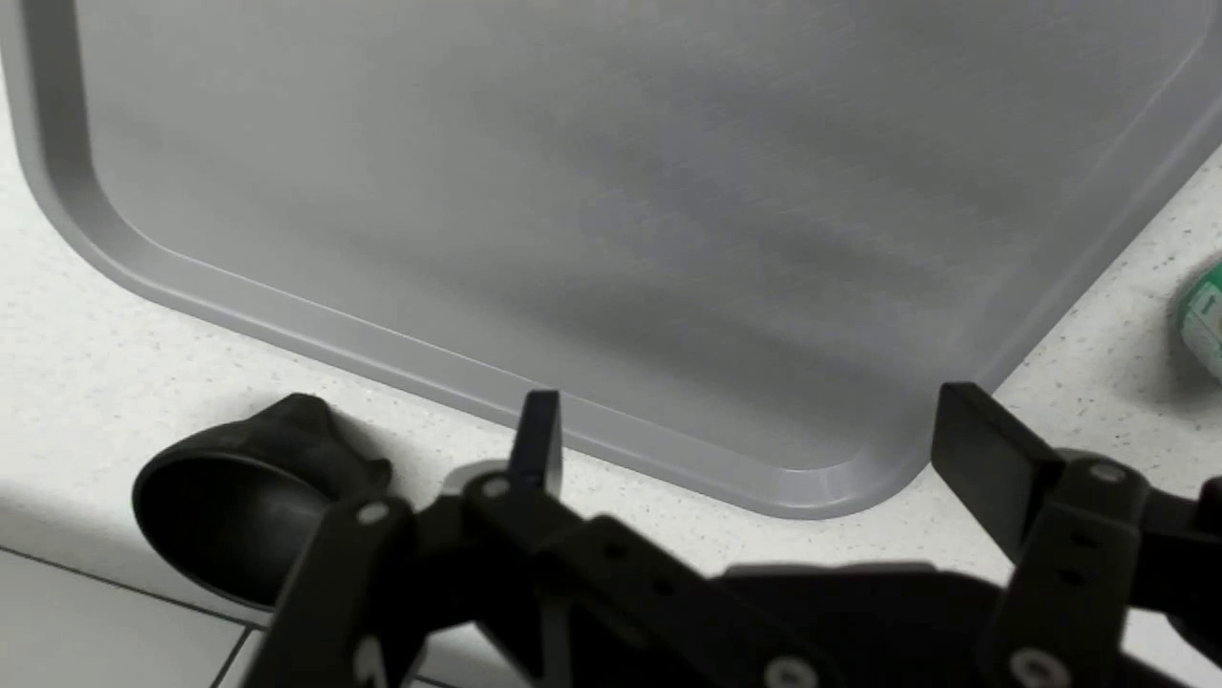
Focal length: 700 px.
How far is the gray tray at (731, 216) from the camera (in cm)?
28.9
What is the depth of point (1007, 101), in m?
0.244
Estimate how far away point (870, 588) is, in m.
0.091
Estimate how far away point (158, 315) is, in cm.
35.2
